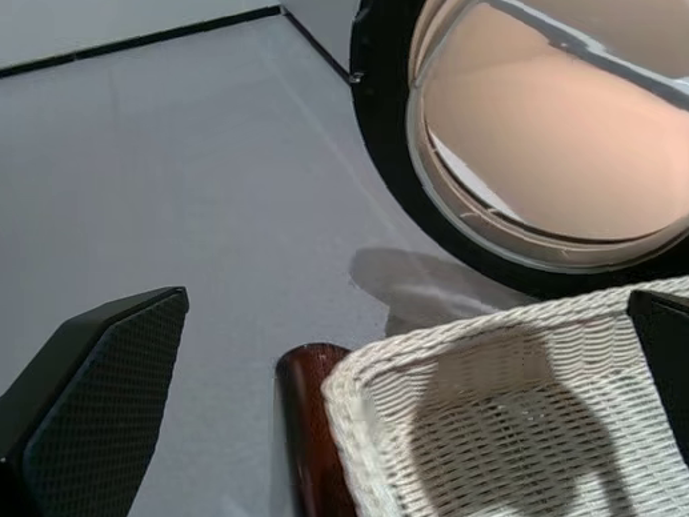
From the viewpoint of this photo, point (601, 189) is 16 in away.
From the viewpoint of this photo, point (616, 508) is 12 in away.
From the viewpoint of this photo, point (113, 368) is 3 in away.
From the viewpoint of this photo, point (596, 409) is 14 in away.
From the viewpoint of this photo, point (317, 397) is 13 in away.
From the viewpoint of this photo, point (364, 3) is 19 in away.
